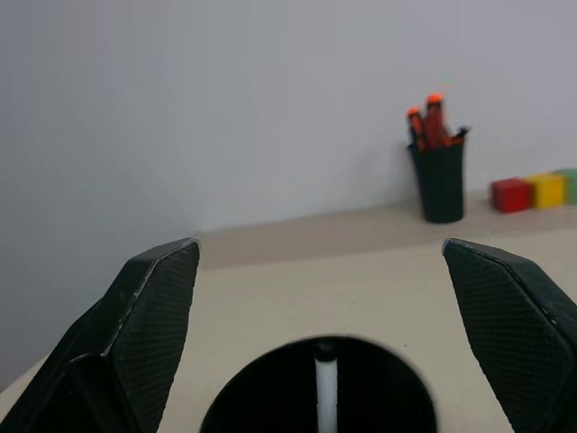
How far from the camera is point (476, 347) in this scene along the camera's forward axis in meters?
0.087

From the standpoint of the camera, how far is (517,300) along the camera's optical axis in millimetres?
70

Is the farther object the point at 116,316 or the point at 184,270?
the point at 184,270

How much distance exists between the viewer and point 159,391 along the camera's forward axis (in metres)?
0.072

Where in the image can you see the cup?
[261,405]

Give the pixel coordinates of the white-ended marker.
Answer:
(325, 391)

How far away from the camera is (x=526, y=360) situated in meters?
0.067

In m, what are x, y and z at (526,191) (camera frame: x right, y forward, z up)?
(0.357, 0.532, 0.040)

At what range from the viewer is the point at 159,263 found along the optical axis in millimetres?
76

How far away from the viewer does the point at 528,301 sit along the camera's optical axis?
0.066 meters

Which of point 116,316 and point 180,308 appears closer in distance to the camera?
point 116,316

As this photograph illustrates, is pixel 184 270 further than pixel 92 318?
Yes

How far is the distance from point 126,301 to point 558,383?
76 millimetres

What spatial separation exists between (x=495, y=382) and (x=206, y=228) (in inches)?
30.13

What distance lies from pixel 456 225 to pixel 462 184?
6.5cm

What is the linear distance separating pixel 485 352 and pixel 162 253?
3.07 inches

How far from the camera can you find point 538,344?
63 millimetres

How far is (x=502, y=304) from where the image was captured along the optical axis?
0.075m

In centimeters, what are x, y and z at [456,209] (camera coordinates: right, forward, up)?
(26.0, 55.2, 1.3)
